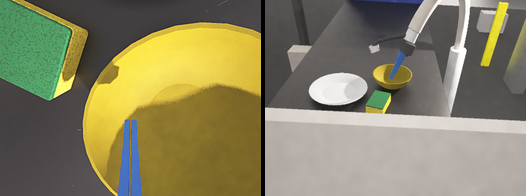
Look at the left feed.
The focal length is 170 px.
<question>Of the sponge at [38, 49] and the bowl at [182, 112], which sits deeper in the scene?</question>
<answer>bowl</answer>
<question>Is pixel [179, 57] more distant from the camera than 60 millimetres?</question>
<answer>yes</answer>
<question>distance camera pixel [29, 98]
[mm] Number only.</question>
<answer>203</answer>
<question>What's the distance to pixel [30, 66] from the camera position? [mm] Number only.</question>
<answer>146</answer>
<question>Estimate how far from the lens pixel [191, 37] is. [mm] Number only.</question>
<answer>119</answer>
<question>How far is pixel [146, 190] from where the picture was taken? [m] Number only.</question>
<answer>0.170</answer>
